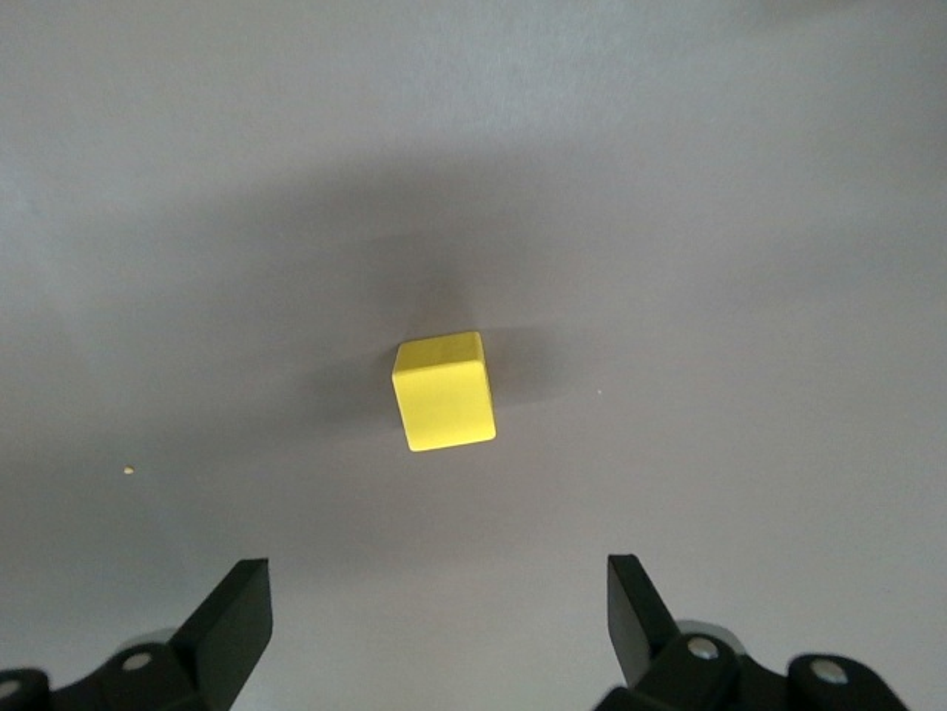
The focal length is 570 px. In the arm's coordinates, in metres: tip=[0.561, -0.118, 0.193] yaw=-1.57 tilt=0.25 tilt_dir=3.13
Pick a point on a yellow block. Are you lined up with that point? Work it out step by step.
Yellow block: at (441, 385)
Going straight down, the gripper lands at: (454, 364)
Offset right in the picture ≈ -0.007 m
Offset up in the picture ≈ -0.011 m
Picture right, in the arm's axes = (cos(yaw), sin(yaw)) = (cos(-1.57), sin(-1.57)) = (0.001, -1.000)
Picture up, in the arm's axes = (-sin(yaw), cos(yaw)) = (1.000, 0.001)
Move = offset right × picture right + offset up × picture up = -0.007 × (0.001, -1.000) + (-0.011) × (1.000, 0.001) = (-0.011, 0.007) m
Target = tip + move = (0.561, -0.118) + (-0.011, 0.007) = (0.550, -0.111) m
Length of the move = √((-0.011)² + 0.007²) = 0.013 m
Lined up (within 0.02 m)? 0.013 < 0.02, so yes
